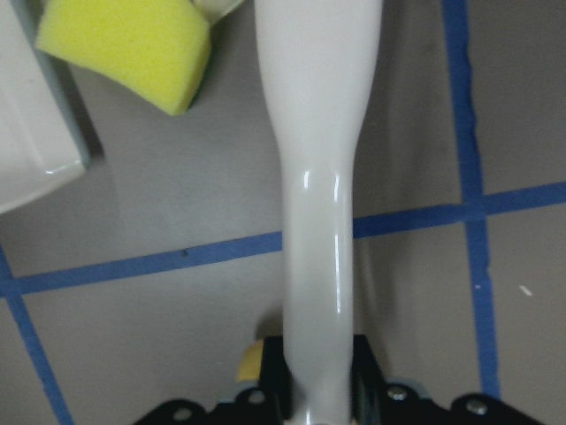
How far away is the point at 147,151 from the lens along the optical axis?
0.627ft

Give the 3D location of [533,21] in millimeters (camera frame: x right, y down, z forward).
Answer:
(101, -78, 165)

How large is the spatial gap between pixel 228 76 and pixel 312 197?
0.274 ft

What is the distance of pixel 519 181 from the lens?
0.182m

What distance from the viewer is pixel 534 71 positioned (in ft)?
0.557

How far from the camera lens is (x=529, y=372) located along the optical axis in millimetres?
208

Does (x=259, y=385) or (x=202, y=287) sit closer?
(x=259, y=385)

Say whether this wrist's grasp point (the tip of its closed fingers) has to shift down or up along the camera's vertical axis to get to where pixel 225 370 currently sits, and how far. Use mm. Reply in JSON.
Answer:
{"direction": "down", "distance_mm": 26}

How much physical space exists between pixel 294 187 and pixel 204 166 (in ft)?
0.252

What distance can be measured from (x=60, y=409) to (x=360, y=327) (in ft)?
0.589

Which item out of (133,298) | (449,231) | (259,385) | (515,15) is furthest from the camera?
(133,298)

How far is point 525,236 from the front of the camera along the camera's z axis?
18.9 cm

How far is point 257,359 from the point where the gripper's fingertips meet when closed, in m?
0.029

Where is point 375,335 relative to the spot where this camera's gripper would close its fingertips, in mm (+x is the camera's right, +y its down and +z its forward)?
(34, 4, 48)

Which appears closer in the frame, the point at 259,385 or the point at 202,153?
the point at 259,385

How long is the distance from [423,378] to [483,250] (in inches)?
2.94

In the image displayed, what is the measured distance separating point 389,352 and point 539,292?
0.078 metres

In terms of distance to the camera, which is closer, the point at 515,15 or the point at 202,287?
the point at 515,15

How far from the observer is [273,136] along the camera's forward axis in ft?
0.606

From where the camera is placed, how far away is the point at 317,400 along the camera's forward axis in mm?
130

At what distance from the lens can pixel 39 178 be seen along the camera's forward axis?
0.192 meters

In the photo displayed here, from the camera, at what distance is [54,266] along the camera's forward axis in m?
0.211

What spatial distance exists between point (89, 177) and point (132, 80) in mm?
56

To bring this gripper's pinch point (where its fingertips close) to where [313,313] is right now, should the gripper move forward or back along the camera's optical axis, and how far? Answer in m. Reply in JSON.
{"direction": "back", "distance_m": 0.033}

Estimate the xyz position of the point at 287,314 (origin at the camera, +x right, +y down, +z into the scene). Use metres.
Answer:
(0.001, 0.032, 0.131)

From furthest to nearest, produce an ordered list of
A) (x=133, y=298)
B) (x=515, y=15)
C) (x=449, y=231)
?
1. (x=133, y=298)
2. (x=449, y=231)
3. (x=515, y=15)

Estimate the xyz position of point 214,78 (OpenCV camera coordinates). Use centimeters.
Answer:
(-3.1, -5.9, 18.0)
